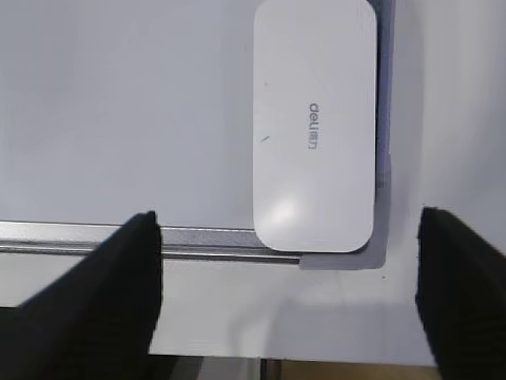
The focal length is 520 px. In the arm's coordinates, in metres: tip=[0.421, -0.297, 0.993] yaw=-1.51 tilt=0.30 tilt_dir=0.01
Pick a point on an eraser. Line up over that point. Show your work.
Eraser: pixel (315, 122)
Where the gripper would land: (277, 151)
Error right in the image ≈ 0.019 m
Error up in the image ≈ 0.014 m
Image right, in the arm's axes = (cos(yaw), sin(yaw)) = (cos(-1.51), sin(-1.51)) = (0.061, -0.998)
Image up, in the arm's axes = (-sin(yaw), cos(yaw)) = (0.998, 0.061)
Move = error right × image right + error up × image up = 0.019 × (0.061, -0.998) + 0.014 × (0.998, 0.061) = (0.015, -0.018) m
Target = tip + move = (0.421, -0.297) + (0.015, -0.018) = (0.436, -0.315) m
Length of the move = √(0.015² + (-0.018)²) = 0.023 m
Lined up to begin with (within 0.02 m)? 0.023 ≥ 0.02, so no
